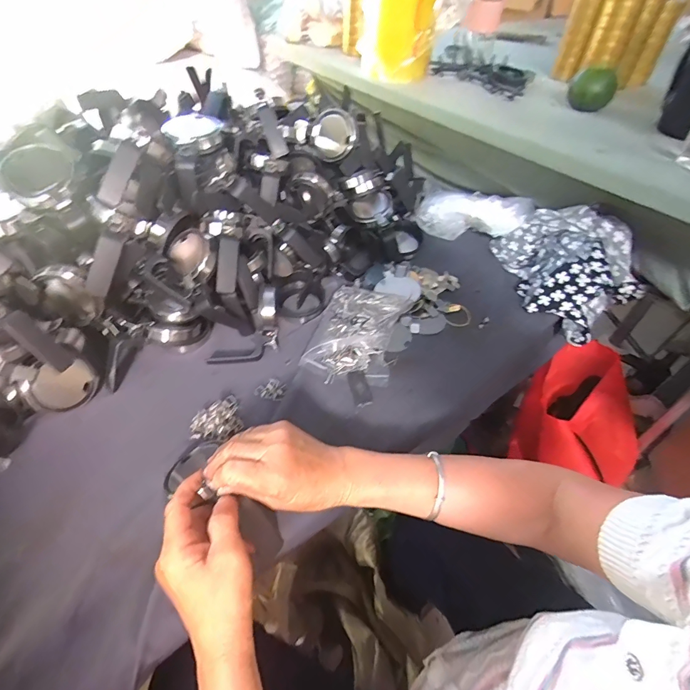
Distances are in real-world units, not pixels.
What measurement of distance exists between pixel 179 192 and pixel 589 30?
0.828 meters

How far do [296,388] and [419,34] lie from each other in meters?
0.685

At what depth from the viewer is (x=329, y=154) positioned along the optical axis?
25.03 inches

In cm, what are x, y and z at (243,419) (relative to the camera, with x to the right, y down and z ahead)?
(-11.7, 8.6, 45.1)

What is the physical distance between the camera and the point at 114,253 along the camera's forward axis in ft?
1.378

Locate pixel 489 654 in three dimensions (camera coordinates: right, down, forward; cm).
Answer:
(13.1, 28.1, 35.3)

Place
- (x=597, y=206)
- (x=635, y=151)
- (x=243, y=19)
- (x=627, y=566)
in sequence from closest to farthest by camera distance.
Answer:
(x=627, y=566) < (x=635, y=151) < (x=597, y=206) < (x=243, y=19)

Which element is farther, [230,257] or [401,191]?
[401,191]

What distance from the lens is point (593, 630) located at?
0.940 ft

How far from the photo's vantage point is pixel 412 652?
21.65 inches

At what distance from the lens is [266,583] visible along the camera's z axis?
1.927 feet

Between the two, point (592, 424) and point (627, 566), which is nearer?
point (627, 566)

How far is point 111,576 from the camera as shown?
34.5cm

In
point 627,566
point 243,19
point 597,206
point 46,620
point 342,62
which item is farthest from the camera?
point 243,19

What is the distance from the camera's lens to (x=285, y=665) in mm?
415

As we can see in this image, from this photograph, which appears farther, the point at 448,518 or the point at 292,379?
the point at 292,379

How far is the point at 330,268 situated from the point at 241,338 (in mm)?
177

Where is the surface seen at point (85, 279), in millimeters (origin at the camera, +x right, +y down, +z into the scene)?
(-281, -71, 422)

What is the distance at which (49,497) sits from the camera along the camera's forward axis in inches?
15.51

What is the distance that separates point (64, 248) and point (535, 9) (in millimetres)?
2009

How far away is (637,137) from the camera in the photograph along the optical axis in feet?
1.901

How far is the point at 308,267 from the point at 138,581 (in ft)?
1.404

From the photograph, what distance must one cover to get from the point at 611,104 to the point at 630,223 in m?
0.249
